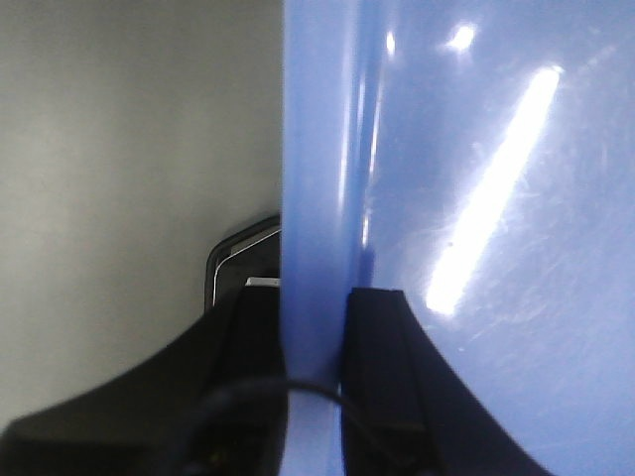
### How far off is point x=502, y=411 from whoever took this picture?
Roughly 16.9 cm from the viewpoint.

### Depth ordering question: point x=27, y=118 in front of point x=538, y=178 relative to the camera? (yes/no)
No.

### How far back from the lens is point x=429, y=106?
Its depth is about 13.0 cm.

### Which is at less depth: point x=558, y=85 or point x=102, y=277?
It looks like point x=558, y=85 is nearer.

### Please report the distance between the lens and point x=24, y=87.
93.1 cm, roughly.

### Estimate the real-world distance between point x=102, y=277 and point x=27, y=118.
It comes to 33.5 cm.

